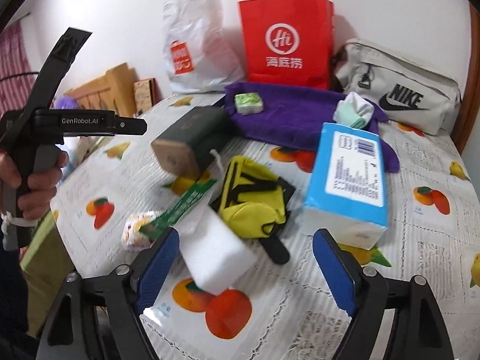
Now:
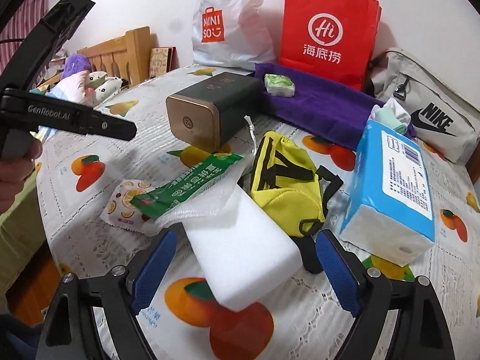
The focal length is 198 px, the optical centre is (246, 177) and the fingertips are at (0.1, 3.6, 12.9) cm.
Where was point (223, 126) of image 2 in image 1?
[200, 157]
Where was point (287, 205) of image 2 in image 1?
[247, 215]
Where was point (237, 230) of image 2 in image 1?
[208, 239]
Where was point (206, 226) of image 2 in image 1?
[189, 239]
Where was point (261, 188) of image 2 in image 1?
[227, 205]
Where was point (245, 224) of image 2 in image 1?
[213, 235]
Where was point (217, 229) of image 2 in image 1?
[196, 240]
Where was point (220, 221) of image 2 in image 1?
[197, 234]
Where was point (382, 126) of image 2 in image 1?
[337, 127]
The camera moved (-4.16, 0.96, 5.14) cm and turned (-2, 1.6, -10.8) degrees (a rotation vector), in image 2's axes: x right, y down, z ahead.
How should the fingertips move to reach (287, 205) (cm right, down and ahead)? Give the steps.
Match in image 1: (247, 215)
Lens distortion: small
Corrected for the turn = (247, 215) rotated by (2, -1.6, 10.8) degrees = (235, 207)
Disparity in x = 235 − 287 = -52 px
Pixels from centre = 235 − 246 = -11 px
Depth = (focal length × move right − pixels from centre × move ahead) ÷ disparity = (198 × (-4.16) − (-11) × 5.14) ÷ (-52) = (-823.68 − (-56.54)) ÷ (-52) = -767.14 ÷ (-52) = 14.8 cm
Right of the camera = (x − centre x) × depth ÷ focal length = (287 − 246) × 14.8 ÷ 198 = 3.1 cm
Down from the camera = (y − centre y) × depth ÷ focal length = (205 − 177) × 14.8 ÷ 198 = 2.1 cm
From the fingertips = (right, down, depth) − fingertips = (3.1, 2.1, 14.8) − (0.1, 3.6, 12.9) = (3.0, -1.5, 1.9) cm
Is that point where the fingertips would close? no
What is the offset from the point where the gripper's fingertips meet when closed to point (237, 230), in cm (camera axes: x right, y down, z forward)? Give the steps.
Match in image 1: (208, 239)
Lens distortion: too large to triangulate
Estimated depth ≈ 10.9 cm
Right of the camera = (x − centre x) × depth ÷ focal length = (237 − 246) × 10.9 ÷ 198 = -0.5 cm
Down from the camera = (y − centre y) × depth ÷ focal length = (230 − 177) × 10.9 ÷ 198 = 2.9 cm
From the fingertips = (right, down, depth) − fingertips = (-0.5, 2.9, 10.9) − (0.1, 3.6, 12.9) = (-0.6, -0.7, -2.0) cm
Is that point where the fingertips would close? maybe
